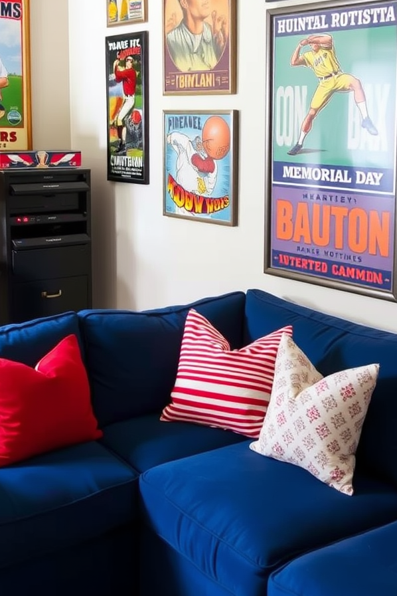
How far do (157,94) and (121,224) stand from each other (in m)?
0.75

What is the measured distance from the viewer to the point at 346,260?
121 inches

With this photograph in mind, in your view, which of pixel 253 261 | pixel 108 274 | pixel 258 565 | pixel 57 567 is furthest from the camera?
pixel 108 274

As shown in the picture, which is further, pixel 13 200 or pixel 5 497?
pixel 13 200

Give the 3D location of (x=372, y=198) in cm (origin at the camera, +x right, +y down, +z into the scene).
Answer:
(63, -36, 294)

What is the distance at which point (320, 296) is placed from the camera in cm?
327

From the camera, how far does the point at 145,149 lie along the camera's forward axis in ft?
13.3

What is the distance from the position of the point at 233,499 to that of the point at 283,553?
243 millimetres

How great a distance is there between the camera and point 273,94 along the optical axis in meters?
3.28

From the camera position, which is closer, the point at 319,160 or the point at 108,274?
the point at 319,160

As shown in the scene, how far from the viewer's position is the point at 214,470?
8.22ft

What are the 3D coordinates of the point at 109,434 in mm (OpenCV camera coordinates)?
(-301, 463, 2864)

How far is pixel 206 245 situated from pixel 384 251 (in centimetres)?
107

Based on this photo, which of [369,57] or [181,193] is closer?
[369,57]

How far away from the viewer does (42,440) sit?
264cm

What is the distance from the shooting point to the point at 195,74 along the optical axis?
3.67 meters

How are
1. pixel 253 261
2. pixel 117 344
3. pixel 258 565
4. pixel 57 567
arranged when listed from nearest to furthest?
pixel 258 565 < pixel 57 567 < pixel 117 344 < pixel 253 261

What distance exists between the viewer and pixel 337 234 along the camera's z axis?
10.2 ft

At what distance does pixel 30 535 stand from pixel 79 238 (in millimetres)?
2064

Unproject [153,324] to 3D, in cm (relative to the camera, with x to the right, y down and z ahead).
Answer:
(-17, 10, 308)

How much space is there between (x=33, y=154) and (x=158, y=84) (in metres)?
0.72

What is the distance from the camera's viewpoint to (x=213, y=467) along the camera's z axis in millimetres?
2526

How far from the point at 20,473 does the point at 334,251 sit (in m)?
1.40
